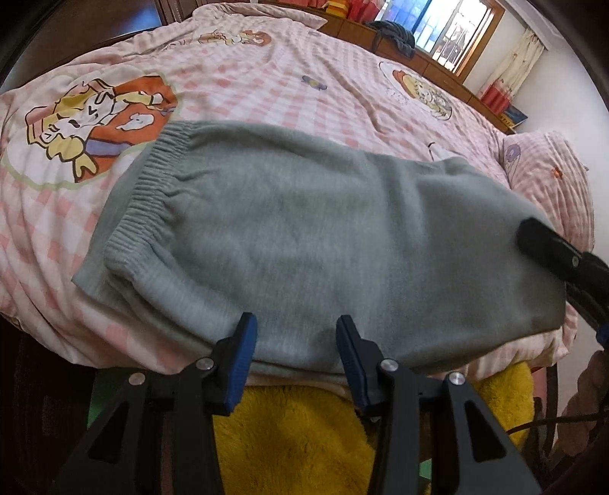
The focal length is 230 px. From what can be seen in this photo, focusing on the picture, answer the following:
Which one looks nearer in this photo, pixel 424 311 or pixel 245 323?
pixel 245 323

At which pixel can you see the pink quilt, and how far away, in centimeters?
[266, 76], 31.1 centimeters

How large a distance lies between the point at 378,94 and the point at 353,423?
0.66m

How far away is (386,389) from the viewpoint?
0.07 metres

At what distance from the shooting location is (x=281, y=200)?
0.460 ft

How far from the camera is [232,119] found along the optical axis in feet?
0.65

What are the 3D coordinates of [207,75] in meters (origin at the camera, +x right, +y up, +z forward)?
(-0.127, 0.270, 0.244)

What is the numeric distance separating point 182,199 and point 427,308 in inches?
6.34

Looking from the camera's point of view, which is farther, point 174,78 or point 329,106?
point 329,106

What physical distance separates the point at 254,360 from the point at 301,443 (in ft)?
0.21

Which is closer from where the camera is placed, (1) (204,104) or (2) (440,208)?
(2) (440,208)

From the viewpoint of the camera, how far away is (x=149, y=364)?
115mm

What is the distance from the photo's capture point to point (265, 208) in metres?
0.14

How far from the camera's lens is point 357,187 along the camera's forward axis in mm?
160

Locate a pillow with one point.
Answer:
[548,171]

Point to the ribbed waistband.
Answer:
(148, 190)

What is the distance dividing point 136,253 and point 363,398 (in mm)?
123

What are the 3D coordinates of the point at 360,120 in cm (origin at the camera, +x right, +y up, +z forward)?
(11.1, 23.4, 32.7)

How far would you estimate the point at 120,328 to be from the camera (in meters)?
0.11

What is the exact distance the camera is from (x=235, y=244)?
126 millimetres
